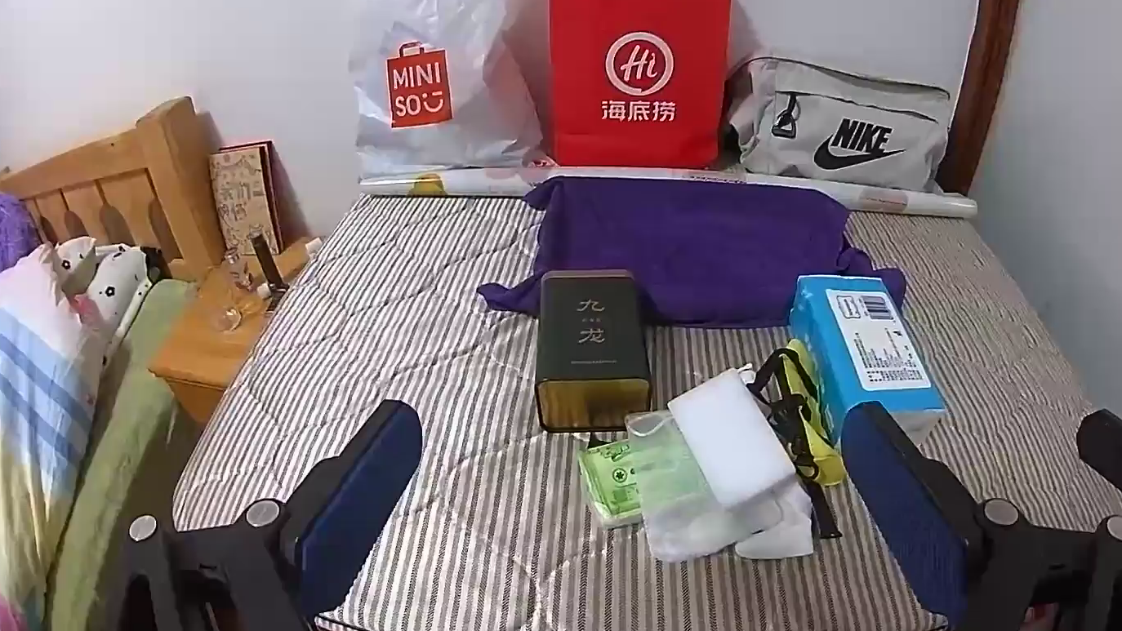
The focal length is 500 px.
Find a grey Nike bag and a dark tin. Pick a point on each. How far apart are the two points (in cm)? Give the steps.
Grey Nike bag: pixel (846, 128), depth ≈ 62.9 cm
Dark tin: pixel (593, 348), depth ≈ 34.9 cm
Gap in the image plane ≈ 40.4 cm
Depth gap = 62.9 - 34.9 = 28.0 cm
Total distance = sqrt(gap in the image plane^2 + depth gap^2) = sqrt(40.4^2 + 28.0^2) = 49.2 cm
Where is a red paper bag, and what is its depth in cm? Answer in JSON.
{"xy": [638, 71], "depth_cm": 61.2}
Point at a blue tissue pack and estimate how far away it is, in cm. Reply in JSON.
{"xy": [866, 348], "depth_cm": 36.2}
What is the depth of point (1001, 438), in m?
0.350
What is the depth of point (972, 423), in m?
0.367
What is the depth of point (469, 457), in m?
0.338
